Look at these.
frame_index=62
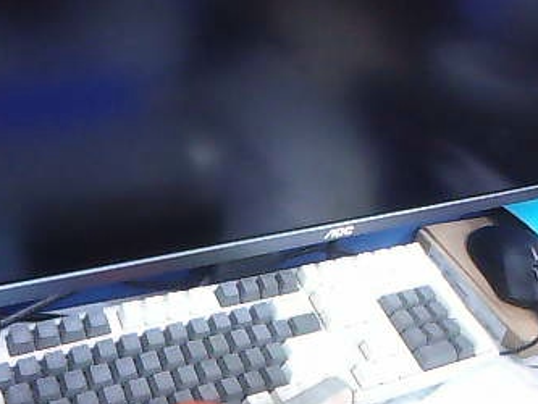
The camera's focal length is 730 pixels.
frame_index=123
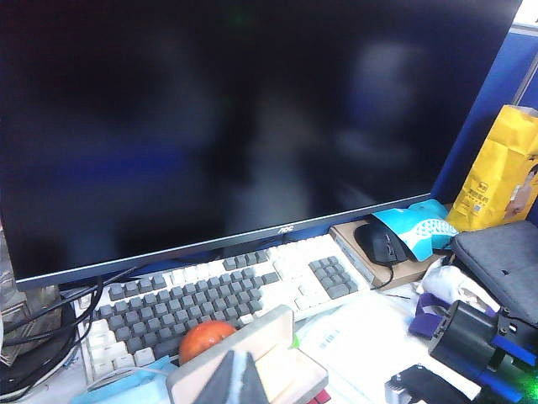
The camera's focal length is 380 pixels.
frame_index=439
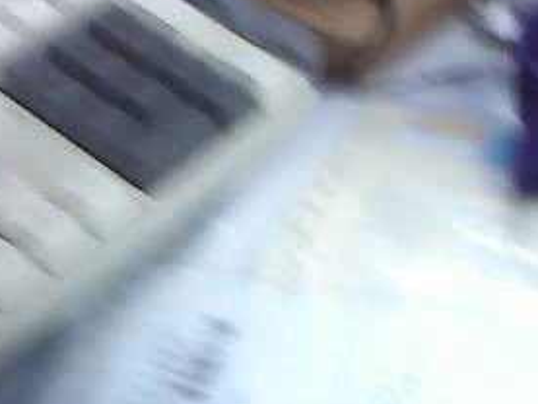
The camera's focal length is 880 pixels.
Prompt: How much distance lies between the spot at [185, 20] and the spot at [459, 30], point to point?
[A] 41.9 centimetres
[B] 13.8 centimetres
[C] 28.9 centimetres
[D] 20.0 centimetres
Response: [B]

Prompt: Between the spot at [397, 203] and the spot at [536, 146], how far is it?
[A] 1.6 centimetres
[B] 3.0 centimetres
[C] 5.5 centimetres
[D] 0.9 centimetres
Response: [C]

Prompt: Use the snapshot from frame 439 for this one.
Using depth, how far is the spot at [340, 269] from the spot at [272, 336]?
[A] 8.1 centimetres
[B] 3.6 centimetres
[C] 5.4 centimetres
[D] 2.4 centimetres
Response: [B]

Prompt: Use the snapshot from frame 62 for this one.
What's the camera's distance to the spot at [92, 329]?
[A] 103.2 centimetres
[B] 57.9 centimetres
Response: [B]

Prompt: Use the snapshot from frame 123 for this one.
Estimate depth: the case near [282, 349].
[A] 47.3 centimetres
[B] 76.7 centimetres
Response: [A]

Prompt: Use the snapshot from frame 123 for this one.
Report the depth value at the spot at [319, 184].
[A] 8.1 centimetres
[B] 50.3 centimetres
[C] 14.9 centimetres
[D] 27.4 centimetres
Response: [B]

